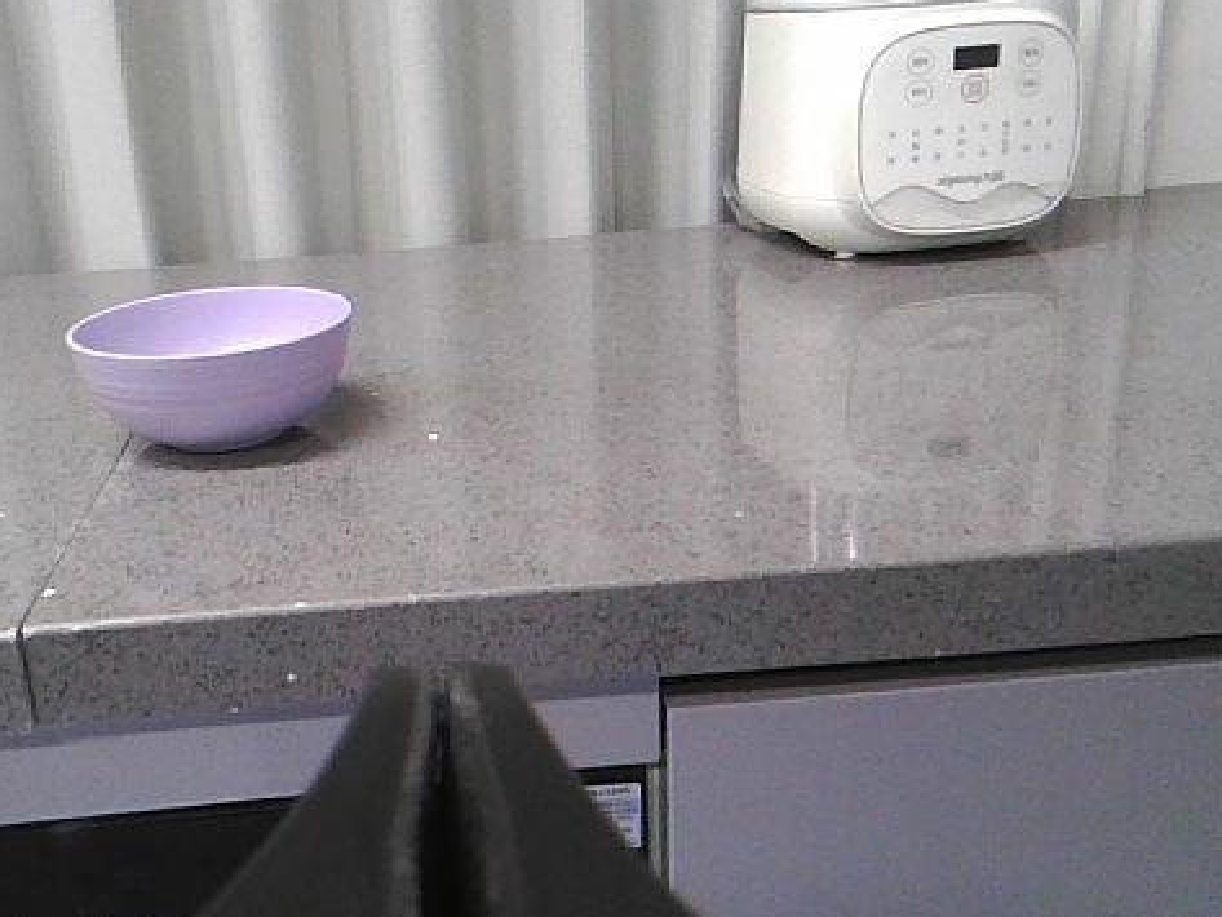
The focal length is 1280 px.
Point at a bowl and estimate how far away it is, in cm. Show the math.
Position in the image: (218, 365)
Edges: (78, 369), (339, 369)
Size in the image = 339 - 78 = 261 px
Real size ≈ 11.9 cm
Distance from the camera = focal length × real size / size in the image = 1280 × 11.9 / 261 = 58.4 cm
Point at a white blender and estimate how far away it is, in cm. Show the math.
Position in the image: (913, 73)
Edges: (745, 58), (1076, 58)
Size in the image = 1076 - 745 = 331 px
Real size ≈ 21.9 cm
Distance from the camera = focal length × real size / size in the image = 1280 × 21.9 / 331 = 84.7 cm
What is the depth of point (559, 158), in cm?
106.7
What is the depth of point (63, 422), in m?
0.675
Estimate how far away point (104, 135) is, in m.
1.027
